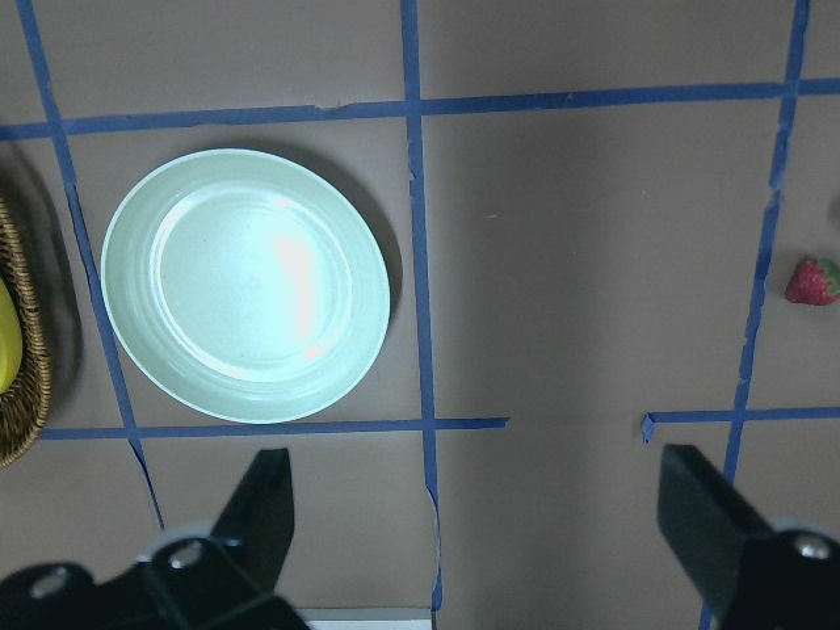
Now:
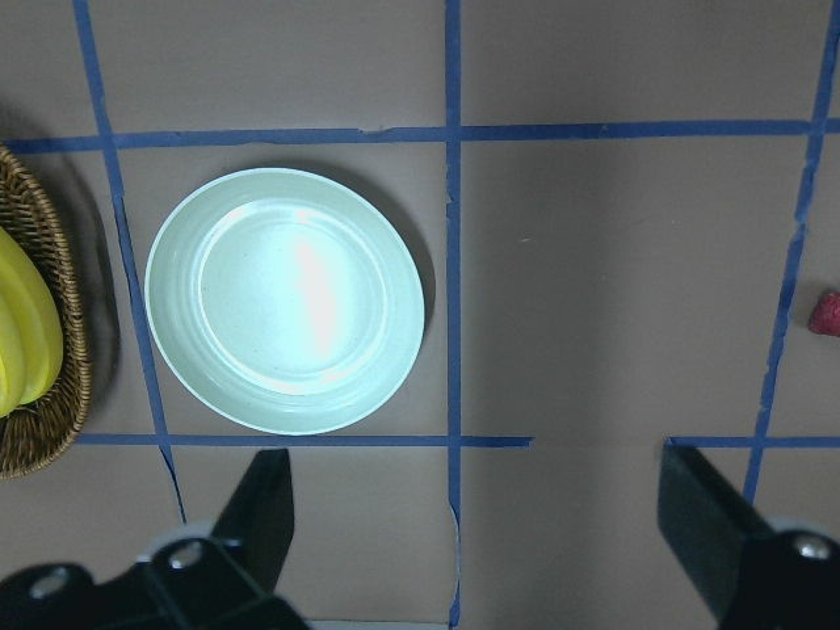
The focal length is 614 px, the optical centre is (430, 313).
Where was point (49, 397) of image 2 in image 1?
[12, 392]
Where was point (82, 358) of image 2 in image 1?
[40, 352]
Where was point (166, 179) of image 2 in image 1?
[118, 164]
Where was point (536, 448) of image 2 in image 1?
[512, 428]
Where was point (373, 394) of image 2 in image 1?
[342, 379]
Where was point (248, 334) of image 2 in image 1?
[212, 322]
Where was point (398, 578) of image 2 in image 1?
[379, 564]
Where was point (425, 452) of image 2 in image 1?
[399, 436]
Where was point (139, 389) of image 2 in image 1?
[105, 382]
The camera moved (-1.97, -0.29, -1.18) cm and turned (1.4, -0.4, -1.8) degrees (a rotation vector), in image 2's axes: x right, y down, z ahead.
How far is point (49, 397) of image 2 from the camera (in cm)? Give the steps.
Match in image 1: (12, 392)
Lens distortion: small
Without the rotation = (12, 392) rotated by (-1.4, 0.4, 1.8) degrees = (14, 394)
Disparity in x = 14 - 49 = -35 px
Pixels from centre = 14 - 430 = -416 px
Depth = (focal length * move right - pixels from centre * move ahead) / disparity = (614 * (-1.97) - (-416) * (-1.18)) / (-35) = (-1209.58 - 490.88) / (-35) = -1700.46 / (-35) = 48.6 cm
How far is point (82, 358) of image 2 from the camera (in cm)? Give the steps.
Match in image 1: (40, 352)
Lens distortion: small
Without the rotation = (40, 352) rotated by (-1.4, 0.4, 1.8) degrees = (44, 355)
Disparity in x = 44 - 82 = -38 px
Pixels from centre = 44 - 430 = -386 px
Depth = (focal length * move right - pixels from centre * move ahead) / disparity = (614 * (-1.97) - (-386) * (-1.18)) / (-38) = (-1209.58 - 455.48) / (-38) = -1665.06 / (-38) = 43.8 cm
